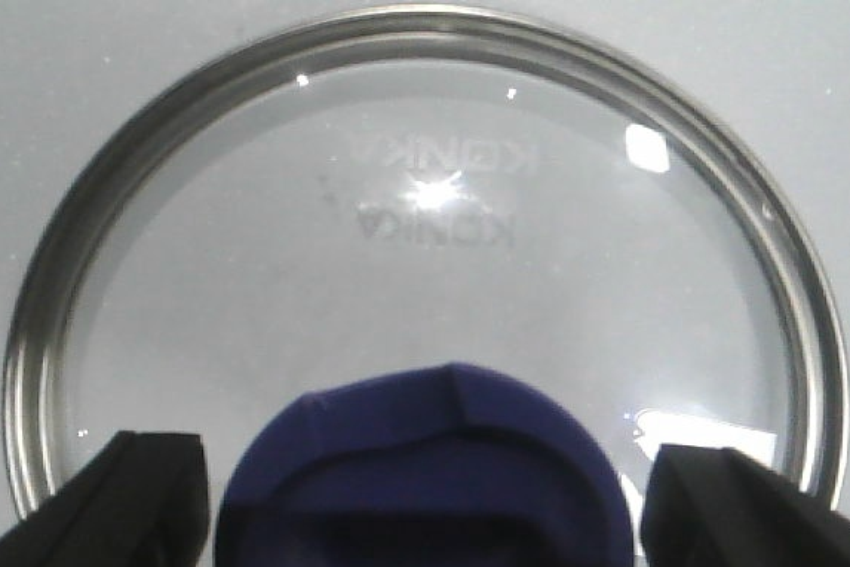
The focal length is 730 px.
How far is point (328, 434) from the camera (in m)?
0.104
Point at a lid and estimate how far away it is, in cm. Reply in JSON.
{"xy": [380, 192], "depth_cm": 14.7}
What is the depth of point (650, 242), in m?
0.147
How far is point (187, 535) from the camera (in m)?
0.102
